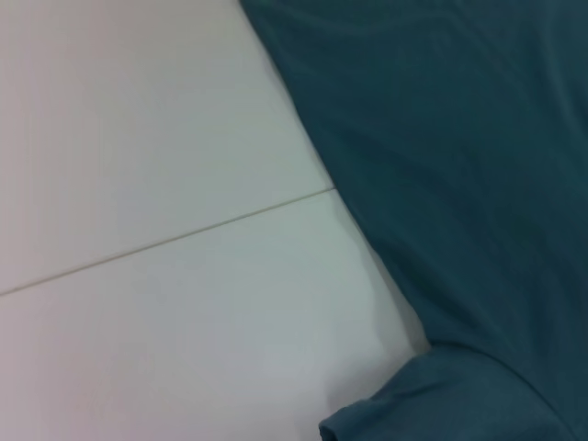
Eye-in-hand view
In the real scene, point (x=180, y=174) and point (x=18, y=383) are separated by 16 cm, point to point.
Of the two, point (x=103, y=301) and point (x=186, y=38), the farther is point (x=186, y=38).
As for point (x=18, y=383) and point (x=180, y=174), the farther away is point (x=180, y=174).
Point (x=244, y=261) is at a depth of 34 cm.
